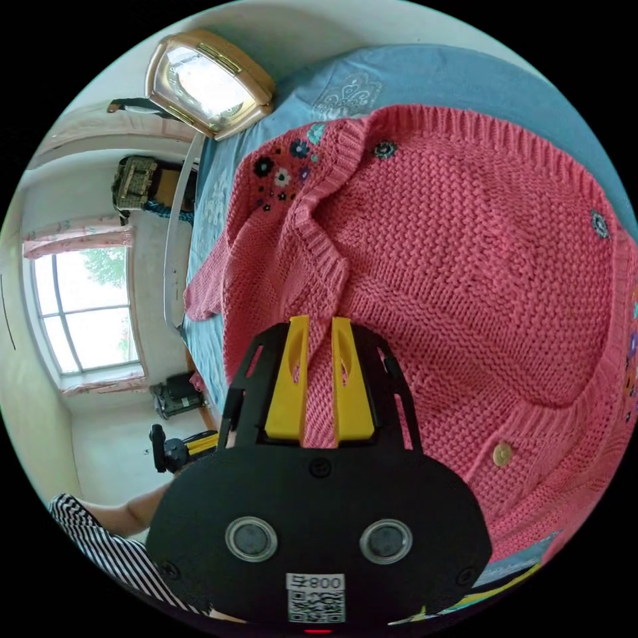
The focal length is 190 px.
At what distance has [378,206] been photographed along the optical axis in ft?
0.41

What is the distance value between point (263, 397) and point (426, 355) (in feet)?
0.36

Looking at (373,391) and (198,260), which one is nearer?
(373,391)

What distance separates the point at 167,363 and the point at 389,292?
4026 mm

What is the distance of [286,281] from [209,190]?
0.52 m

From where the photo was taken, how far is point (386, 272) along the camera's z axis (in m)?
0.13

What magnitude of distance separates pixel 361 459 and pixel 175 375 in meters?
4.32

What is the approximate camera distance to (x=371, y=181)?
0.12 metres

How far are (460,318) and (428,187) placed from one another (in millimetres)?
96

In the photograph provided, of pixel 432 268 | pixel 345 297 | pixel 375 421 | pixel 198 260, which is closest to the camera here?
pixel 375 421

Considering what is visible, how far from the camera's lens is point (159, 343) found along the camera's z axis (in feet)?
8.04

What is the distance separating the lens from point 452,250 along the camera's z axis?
9.9cm

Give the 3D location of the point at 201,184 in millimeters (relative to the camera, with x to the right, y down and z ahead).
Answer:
(-415, -479, 444)

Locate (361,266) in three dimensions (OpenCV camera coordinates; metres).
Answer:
(0.031, -0.047, 0.144)

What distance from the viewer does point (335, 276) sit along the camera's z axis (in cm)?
15.1

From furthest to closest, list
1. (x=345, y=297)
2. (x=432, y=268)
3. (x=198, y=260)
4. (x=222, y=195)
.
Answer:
(x=198, y=260), (x=222, y=195), (x=345, y=297), (x=432, y=268)

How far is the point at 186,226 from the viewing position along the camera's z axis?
78.88 inches

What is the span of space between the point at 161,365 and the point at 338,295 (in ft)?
13.11

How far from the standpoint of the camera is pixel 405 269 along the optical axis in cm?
12.2

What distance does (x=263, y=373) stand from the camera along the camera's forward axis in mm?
79

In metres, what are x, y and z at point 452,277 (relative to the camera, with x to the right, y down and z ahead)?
(0.085, -0.031, 0.102)

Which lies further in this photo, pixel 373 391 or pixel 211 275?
pixel 211 275

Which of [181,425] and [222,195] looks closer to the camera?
[222,195]
